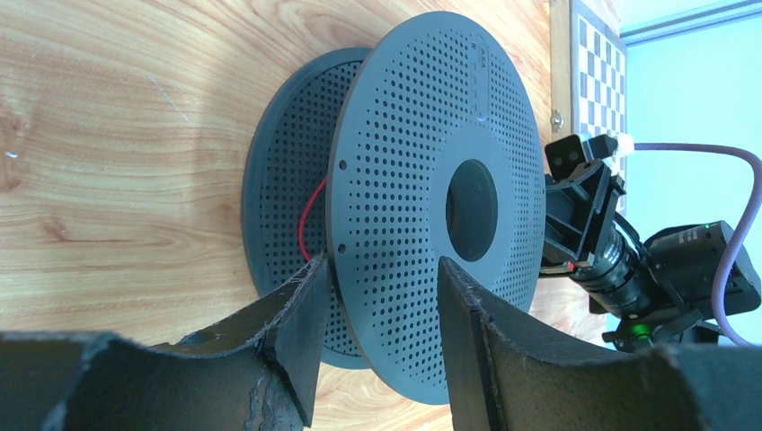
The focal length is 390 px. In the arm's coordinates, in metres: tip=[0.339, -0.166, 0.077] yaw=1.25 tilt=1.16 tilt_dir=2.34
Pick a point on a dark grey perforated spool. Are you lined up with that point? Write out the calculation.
Dark grey perforated spool: pixel (438, 127)
Going straight down, the gripper lands at: (381, 264)
Error right in the image ≈ 0.032 m
Error up in the image ≈ 0.060 m
Image right, in the arm's axes = (cos(yaw), sin(yaw)) = (cos(1.25), sin(1.25)) = (0.315, 0.949)
Image up, in the arm's axes = (-sin(yaw), cos(yaw)) = (-0.949, 0.315)
Move = error right × image right + error up × image up = 0.032 × (0.315, 0.949) + 0.060 × (-0.949, 0.315) = (-0.047, 0.049) m
Goal = tip + move = (0.339, -0.166) + (-0.047, 0.049) = (0.292, -0.117) m
Length of the move = √((-0.047)² + 0.049²) = 0.068 m
Lined up (within 0.02 m)? 0.068 ≥ 0.02, so no
